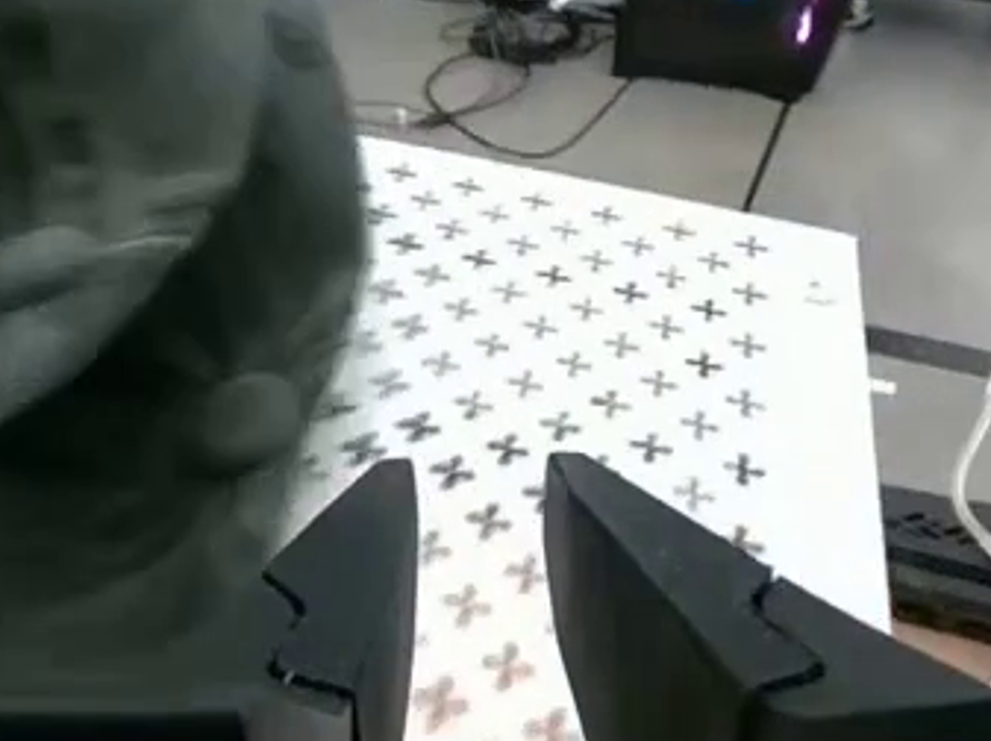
end effector lateral offset to the cloth at [22, 172] (inches; count right as positive): -2.5
fingertip advance needed to reach the cloth at [22, 172] (inches): 1.7
the cloth at [22, 172] vert. offset from the gripper's centerline, wrist cam (inches; use signs: + is down): -1.1
